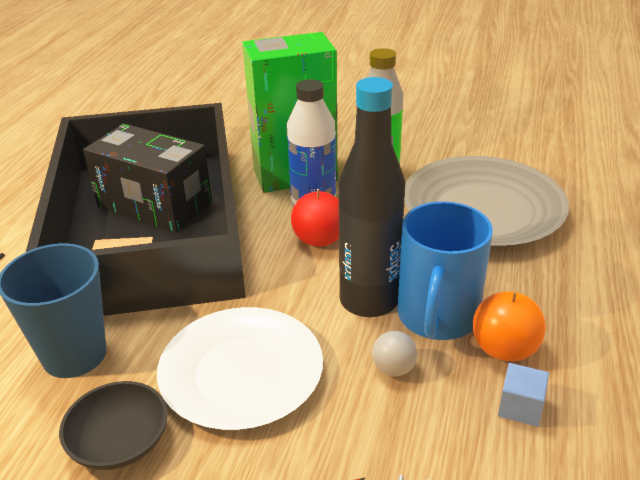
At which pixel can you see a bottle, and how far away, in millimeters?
(311, 142), 787 millimeters

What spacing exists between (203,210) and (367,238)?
0.912 ft

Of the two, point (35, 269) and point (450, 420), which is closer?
point (450, 420)

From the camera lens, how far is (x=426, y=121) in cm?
102.7

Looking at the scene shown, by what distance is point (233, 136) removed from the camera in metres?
1.004

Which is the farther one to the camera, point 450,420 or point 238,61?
point 238,61

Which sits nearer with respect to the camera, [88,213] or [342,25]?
[88,213]

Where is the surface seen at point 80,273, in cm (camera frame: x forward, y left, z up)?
(65.2, 21.8, -3.1)

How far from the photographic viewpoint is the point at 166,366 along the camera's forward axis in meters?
0.636

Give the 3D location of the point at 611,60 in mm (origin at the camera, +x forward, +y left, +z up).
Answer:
(1186, -483, 298)

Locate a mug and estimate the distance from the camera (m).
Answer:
[442,268], 0.619 m

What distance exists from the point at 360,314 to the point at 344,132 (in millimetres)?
379

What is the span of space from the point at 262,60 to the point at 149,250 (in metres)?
0.254

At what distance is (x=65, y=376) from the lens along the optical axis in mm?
643

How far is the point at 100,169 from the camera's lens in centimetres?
82.0

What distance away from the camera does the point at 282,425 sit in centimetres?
59.7

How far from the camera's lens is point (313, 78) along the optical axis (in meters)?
0.813

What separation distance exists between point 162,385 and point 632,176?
63.1cm

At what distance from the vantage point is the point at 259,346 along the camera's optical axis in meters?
0.666
